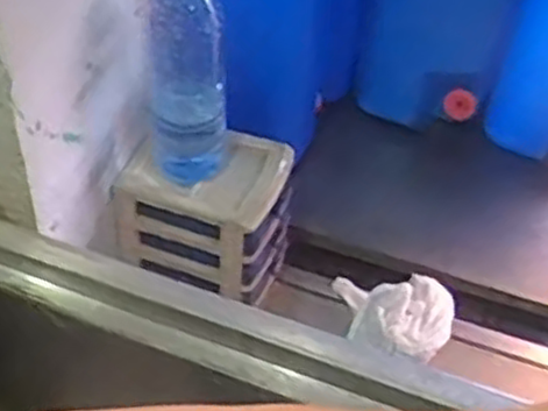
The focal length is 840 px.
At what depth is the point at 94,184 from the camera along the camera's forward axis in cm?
87.1

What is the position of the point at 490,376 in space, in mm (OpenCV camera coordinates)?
(243, 195, 993)

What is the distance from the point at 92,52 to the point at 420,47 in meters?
0.693

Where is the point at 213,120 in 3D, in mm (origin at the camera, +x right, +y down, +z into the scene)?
(-67, -92, 910)

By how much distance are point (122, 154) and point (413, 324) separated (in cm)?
37.7

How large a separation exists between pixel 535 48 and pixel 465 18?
0.357ft

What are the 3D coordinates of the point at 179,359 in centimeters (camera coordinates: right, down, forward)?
(-7.8, 12.7, 69.0)

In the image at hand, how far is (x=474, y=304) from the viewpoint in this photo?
1.092 m

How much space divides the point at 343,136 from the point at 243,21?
20.9 cm

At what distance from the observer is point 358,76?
1.373 meters

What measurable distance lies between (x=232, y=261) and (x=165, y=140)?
154 millimetres

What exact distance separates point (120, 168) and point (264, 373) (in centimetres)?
34.8

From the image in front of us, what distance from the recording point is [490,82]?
135.0 centimetres

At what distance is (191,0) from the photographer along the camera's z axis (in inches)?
31.46

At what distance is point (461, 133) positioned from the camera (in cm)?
122.4

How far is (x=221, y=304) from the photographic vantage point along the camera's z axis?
0.688 m

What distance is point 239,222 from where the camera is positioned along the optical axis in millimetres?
905

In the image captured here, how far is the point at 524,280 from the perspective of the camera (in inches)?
42.56
